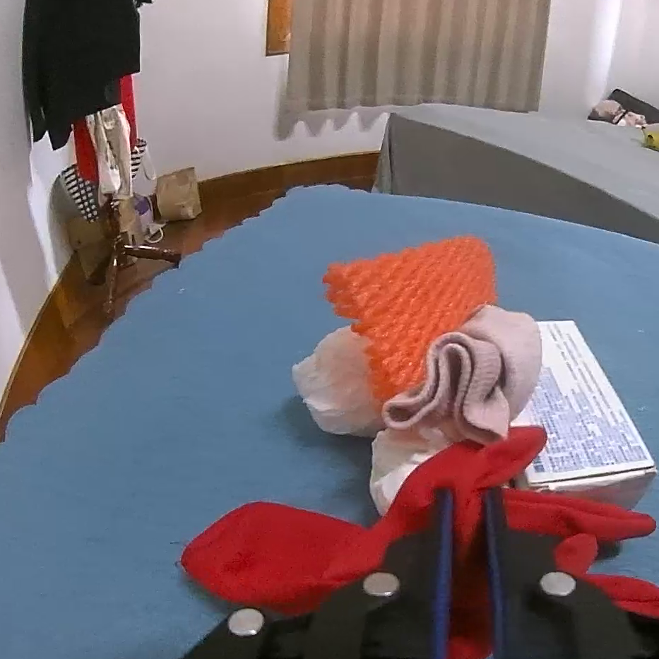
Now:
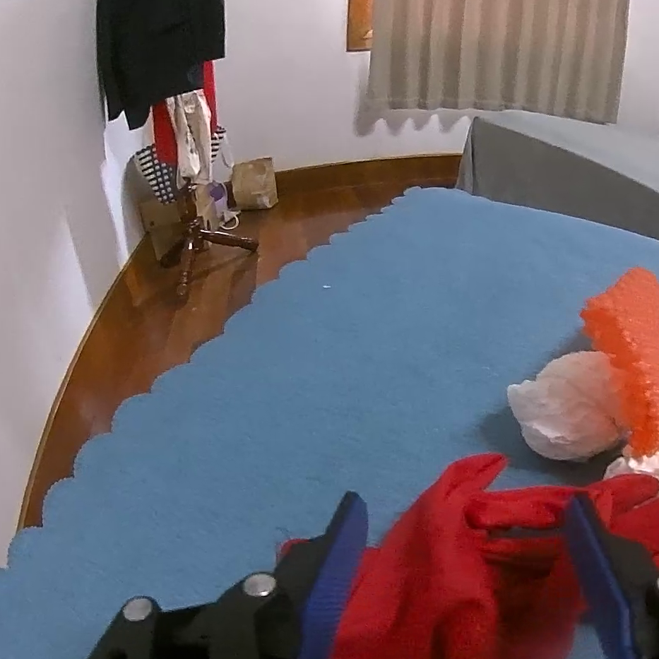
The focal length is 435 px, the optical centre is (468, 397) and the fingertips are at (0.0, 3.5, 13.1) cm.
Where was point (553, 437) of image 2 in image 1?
[324, 410]
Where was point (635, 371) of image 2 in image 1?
[374, 336]
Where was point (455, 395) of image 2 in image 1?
[272, 382]
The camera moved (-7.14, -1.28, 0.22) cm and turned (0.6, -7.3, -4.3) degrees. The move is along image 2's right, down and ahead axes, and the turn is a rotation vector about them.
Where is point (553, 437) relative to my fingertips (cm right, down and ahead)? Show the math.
Same point in image 1: (324, 410)
Lens distortion: small
Corrected for the turn = (324, 410) rotated by (-0.6, 7.3, 4.3) degrees = (383, 406)
Disparity in x = 383 - 553 = -170 px
Pixels from centre = 383 - 468 = -85 px
Depth = (focal length × move right - pixels from centre × move ahead) / disparity = (435 × (-7.14) - (-85) × 0.22) / (-170) = (-3105.9 - (-18.7)) / (-170) = -3087.2 / (-170) = 18.2 cm
Right of the camera = (x - centre x) × depth / focal length = (553 - 468) × 18.2 / 435 = 3.6 cm
Down from the camera = (y - centre y) × depth / focal length = (437 - 397) × 18.2 / 435 = 1.7 cm
From the fingertips = (right, down, depth) - fingertips = (3.6, 1.7, 18.2) - (0.0, 3.5, 13.1) = (3.6, -1.8, 5.1) cm
Between the fingers? no
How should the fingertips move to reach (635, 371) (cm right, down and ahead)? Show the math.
Same point in image 1: (374, 336)
Lens distortion: small
Corrected for the turn = (374, 336) rotated by (-0.6, 7.3, 4.3) degrees = (435, 337)
Disparity in x = 435 - 635 = -200 px
Pixels from centre = 435 - 468 = -33 px
Depth = (focal length × move right - pixels from centre × move ahead) / disparity = (435 × (-7.14) - (-33) × 0.22) / (-200) = (-3105.9 - (-7.26)) / (-200) = -3098.64 / (-200) = 15.5 cm
Right of the camera ≈ 6.3 cm
Down from the camera ≈ -1.0 cm
From the fingertips = (right, down, depth) - fingertips = (6.3, -1.0, 15.5) - (0.0, 3.5, 13.1) = (6.3, -4.5, 2.4) cm
Between the fingers? no
